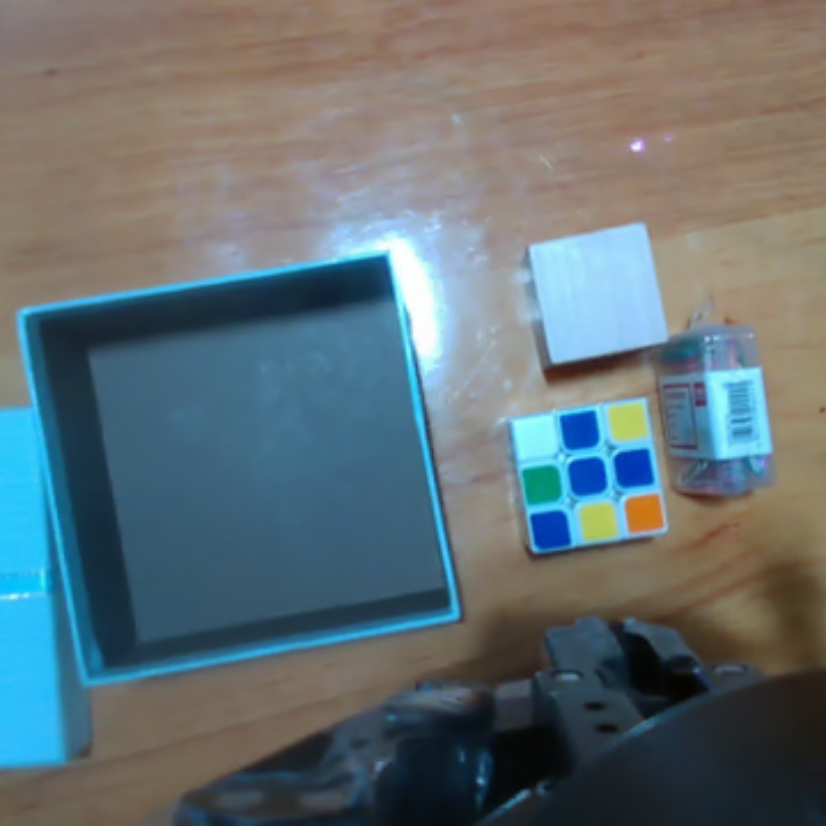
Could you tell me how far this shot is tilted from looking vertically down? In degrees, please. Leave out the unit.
1
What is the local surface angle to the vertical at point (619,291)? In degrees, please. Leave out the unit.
89
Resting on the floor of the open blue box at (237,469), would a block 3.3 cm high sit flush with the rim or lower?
Yes.
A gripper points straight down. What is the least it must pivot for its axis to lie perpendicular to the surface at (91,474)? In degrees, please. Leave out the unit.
89
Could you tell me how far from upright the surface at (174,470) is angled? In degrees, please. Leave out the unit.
89
